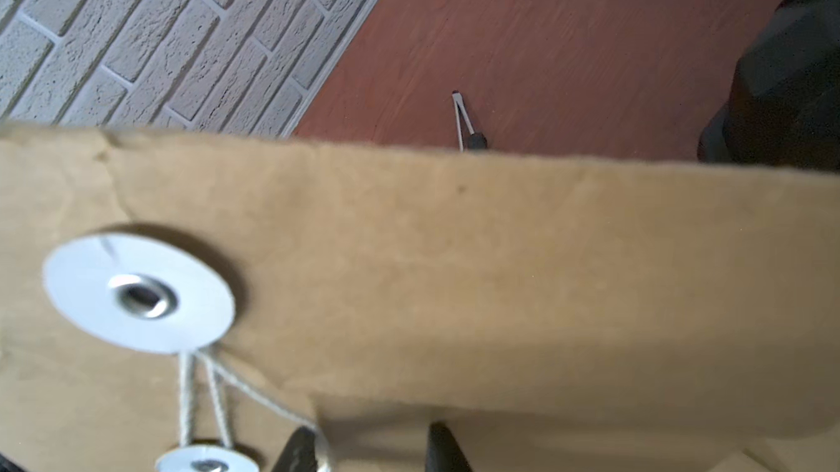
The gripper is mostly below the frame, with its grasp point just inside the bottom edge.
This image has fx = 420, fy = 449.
hand-frame displacement to the small disc at (210,467): 43 mm to the left, 16 mm down, 8 mm forward.
